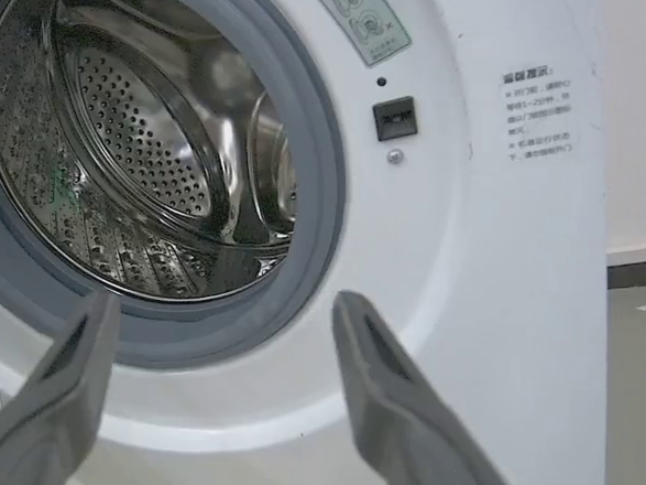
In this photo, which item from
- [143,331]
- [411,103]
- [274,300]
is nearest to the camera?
[411,103]

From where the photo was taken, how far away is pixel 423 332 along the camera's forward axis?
37.4cm

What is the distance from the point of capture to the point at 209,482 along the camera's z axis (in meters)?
0.478

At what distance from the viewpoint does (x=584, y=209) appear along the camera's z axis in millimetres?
318

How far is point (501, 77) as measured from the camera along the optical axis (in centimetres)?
29.0

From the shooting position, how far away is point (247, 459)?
1.489 feet

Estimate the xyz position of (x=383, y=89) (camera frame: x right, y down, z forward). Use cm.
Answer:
(3.1, -8.4, 31.7)

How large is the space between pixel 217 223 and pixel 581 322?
555 mm

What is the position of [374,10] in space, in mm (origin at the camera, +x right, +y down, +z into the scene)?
(25, -120, 298)

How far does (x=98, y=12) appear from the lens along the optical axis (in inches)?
26.69

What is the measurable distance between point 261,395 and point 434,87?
26.6 cm

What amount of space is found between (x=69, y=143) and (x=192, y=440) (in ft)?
1.559

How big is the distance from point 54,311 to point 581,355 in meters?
0.400

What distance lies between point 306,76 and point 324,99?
18 mm

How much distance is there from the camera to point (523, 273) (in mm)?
341

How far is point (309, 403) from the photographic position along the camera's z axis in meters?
0.433

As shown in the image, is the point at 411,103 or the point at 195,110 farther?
the point at 195,110

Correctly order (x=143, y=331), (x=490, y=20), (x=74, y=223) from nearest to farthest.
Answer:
1. (x=490, y=20)
2. (x=143, y=331)
3. (x=74, y=223)

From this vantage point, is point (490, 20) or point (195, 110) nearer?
point (490, 20)

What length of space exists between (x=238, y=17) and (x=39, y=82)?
20.32 inches

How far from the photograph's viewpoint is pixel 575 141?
0.301m

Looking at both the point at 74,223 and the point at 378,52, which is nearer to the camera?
the point at 378,52

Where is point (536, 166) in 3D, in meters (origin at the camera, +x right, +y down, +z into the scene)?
(0.108, -0.038, 0.309)
